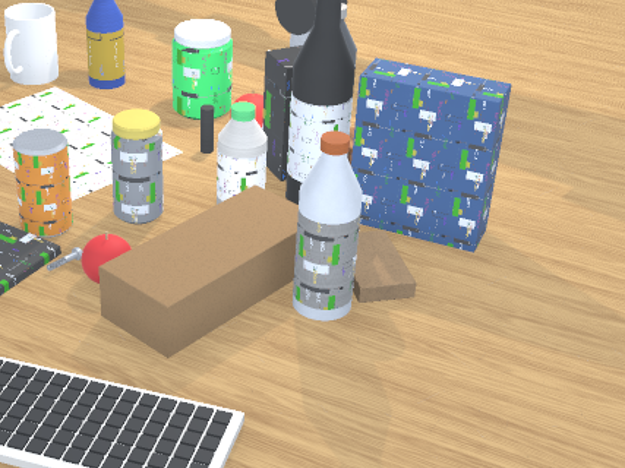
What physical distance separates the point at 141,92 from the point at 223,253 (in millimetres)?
574

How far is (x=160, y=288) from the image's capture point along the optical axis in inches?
44.82

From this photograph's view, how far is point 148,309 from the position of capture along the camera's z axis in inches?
44.72

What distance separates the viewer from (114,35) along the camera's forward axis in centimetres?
165.9

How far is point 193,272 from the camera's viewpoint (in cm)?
116.8

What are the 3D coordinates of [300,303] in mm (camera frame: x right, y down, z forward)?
(-13, 77, 1225)

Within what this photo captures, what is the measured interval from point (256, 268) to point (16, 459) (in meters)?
0.35

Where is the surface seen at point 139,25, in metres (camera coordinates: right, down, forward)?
(-0.306, -0.370, 1.928)

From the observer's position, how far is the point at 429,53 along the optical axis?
6.177 feet

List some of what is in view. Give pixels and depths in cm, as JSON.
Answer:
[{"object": "cylinder", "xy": [207, 129], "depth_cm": 151.8}, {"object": "bottle", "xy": [104, 40], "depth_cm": 165.6}, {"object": "mug", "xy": [31, 44], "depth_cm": 166.3}]

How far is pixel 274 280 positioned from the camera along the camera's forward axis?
1253mm

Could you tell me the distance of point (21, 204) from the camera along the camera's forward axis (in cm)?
131.0

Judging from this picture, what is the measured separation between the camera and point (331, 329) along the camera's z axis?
1.21 meters

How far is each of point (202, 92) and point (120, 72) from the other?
180 mm

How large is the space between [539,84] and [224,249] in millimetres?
786
